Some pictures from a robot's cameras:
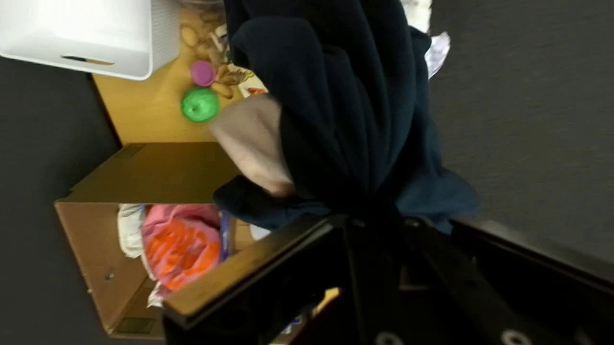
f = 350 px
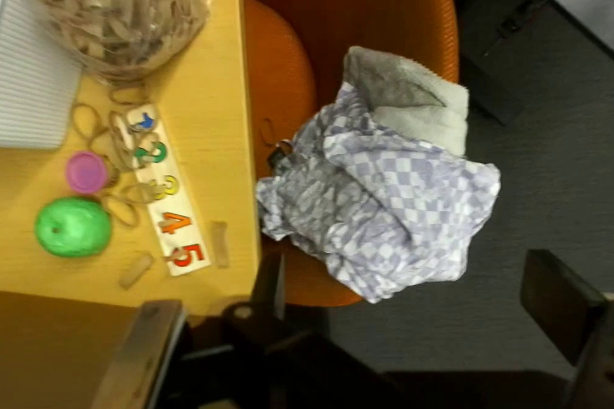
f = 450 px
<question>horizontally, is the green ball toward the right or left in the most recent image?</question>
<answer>left</answer>
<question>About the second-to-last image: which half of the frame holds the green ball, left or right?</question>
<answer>left</answer>
